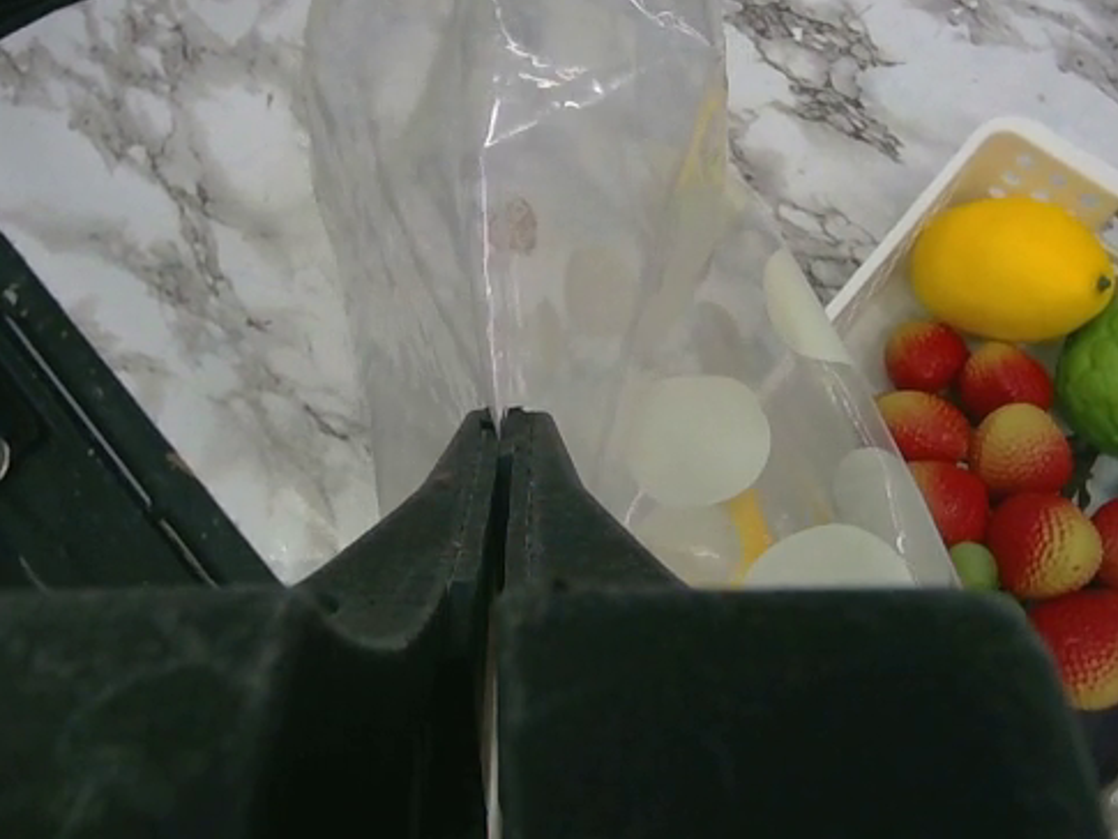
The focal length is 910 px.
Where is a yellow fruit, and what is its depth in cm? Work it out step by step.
Position in the image: (1003, 268)
Edge pixels: (1007, 340), (1018, 198)
Apparent size = √((1018 − 1007)² + (340 − 198)²) = 142 px
Actual size ≈ 6.1 cm
Distance from the camera = focal length × actual size / apparent size = 910 × 6.1 / 142 = 39.1 cm
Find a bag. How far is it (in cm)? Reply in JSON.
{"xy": [554, 245], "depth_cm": 15.0}
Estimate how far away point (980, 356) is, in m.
0.390
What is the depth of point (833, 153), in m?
0.475
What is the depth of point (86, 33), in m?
0.561
